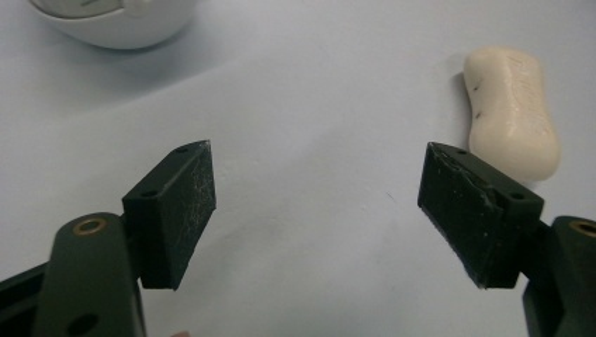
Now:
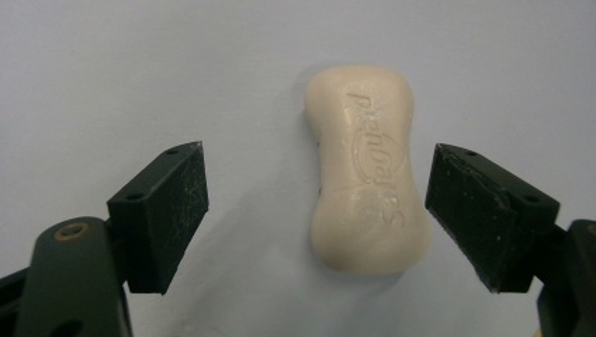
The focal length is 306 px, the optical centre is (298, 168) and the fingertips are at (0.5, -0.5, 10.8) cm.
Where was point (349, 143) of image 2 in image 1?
[509, 83]
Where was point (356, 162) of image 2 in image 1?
[515, 94]
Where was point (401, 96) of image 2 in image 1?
[539, 66]
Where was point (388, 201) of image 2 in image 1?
[537, 121]
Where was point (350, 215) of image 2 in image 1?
[512, 123]
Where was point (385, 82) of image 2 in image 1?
[529, 57]
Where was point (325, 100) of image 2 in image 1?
[490, 58]
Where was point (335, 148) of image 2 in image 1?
[498, 85]
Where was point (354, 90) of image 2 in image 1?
[512, 55]
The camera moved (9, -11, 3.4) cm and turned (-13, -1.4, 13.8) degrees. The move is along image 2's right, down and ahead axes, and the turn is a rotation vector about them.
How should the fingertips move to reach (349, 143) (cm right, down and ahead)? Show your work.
In image 1: (509, 83)
Lens distortion: small
With the camera's turn undone = (509, 83) rotated by (13, 1.4, -13.8) degrees = (507, -58)
Disparity in y = -58 - 143 = -201 px
Pixels from centre = -58 - 168 = -226 px
Depth = (focal length * move down - pixels from centre * move ahead) / disparity = (306 * (-11) - (-226) * 3.4) / (-201) = (-3366 - (-768.4)) / (-201) = -2597.6 / (-201) = 12.9 cm
Right of the camera = (x - centre x) * depth / focal length = (349 - 298) * 12.9 / 306 = 2.1 cm
Down from the camera = (y - centre y) * depth / focal length = (143 - 168) * 12.9 / 306 = -1.1 cm
From the fingertips = (right, down, depth) - fingertips = (2.1, -1.1, 12.9) - (0.5, -0.5, 10.8) = (1.6, -0.6, 2.1) cm
If I closed now, would that point be between the fingertips? no
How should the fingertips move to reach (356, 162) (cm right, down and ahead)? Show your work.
In image 1: (515, 94)
Lens distortion: small
With the camera's turn undone = (515, 94) rotated by (13, 1.4, -13.8) degrees = (515, -46)
Disparity in y = -46 - 162 = -208 px
Pixels from centre = -46 - 168 = -214 px
Depth = (focal length * move down - pixels from centre * move ahead) / disparity = (306 * (-11) - (-214) * 3.4) / (-208) = (-3366 - (-727.6)) / (-208) = -2638.4 / (-208) = 12.7 cm
Right of the camera = (x - centre x) * depth / focal length = (356 - 298) * 12.7 / 306 = 2.4 cm
Down from the camera = (y - centre y) * depth / focal length = (162 - 168) * 12.7 / 306 = -0.2 cm
From the fingertips = (right, down, depth) - fingertips = (2.4, -0.2, 12.7) - (0.5, -0.5, 10.8) = (1.9, 0.3, 1.9) cm
If I closed now, would that point be between the fingertips? no
